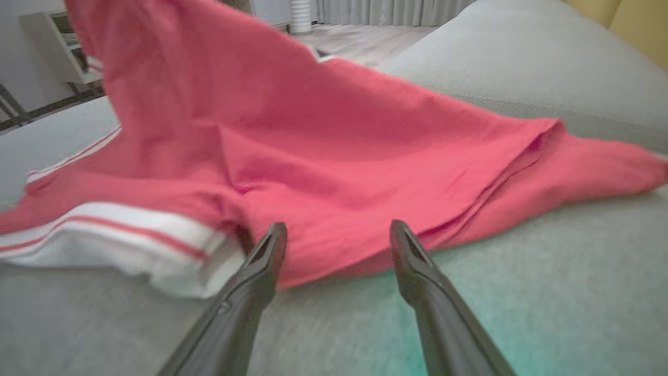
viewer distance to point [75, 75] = 1.338 meters
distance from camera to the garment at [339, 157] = 0.173 meters
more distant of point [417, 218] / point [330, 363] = point [417, 218]
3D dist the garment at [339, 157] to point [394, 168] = 0.037 meters
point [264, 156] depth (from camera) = 0.152 meters
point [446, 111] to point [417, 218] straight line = 0.097 meters
